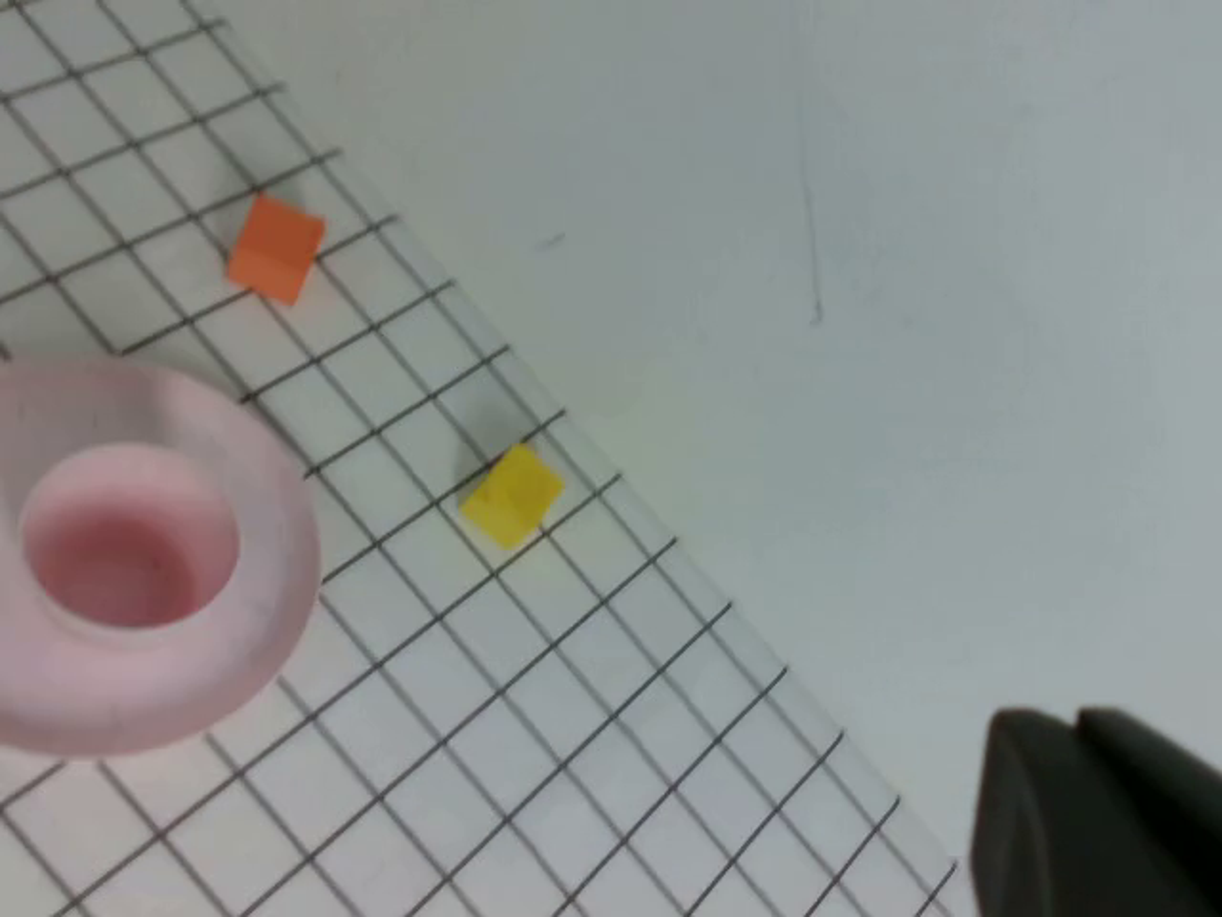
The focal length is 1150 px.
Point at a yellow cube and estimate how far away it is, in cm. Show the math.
Pixel: (516, 495)
Edge pixels: (485, 533), (543, 463)
Apparent size = sqrt((543 - 485)^2 + (533 - 463)^2) = 91 px
Real size ≈ 4.9 cm
Depth = focal length * real size / apparent size = 1150 * 4.9 / 91 = 61.9 cm
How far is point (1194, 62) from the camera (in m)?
0.351
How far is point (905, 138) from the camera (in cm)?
43.1
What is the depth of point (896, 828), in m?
0.655
